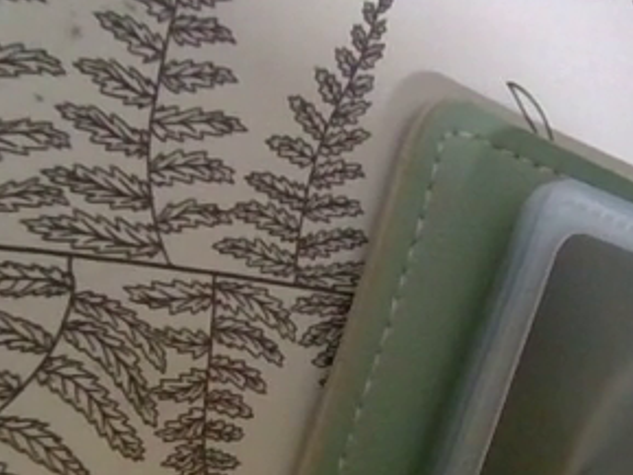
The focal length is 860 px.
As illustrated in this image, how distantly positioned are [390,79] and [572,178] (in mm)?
26

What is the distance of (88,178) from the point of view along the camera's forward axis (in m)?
0.080

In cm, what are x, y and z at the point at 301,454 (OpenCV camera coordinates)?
(-0.1, 2.3, 9.2)

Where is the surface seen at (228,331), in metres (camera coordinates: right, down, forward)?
(-0.008, 0.009, 0.087)

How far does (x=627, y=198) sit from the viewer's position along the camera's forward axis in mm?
102

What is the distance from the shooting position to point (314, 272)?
0.293 ft

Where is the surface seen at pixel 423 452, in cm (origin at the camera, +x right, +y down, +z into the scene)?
(1.2, 2.4, 9.4)

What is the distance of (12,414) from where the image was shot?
0.080 metres

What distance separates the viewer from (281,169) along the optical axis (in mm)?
86

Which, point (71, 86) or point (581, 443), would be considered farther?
point (581, 443)

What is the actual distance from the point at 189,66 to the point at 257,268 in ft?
0.067

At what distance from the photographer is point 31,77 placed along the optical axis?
76 mm

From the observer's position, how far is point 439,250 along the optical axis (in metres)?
0.091

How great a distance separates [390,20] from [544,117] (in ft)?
0.073

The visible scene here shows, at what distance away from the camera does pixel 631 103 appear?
10.2 cm

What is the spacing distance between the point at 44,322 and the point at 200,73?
27mm

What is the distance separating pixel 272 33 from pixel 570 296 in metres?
0.044

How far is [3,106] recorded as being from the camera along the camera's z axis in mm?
76
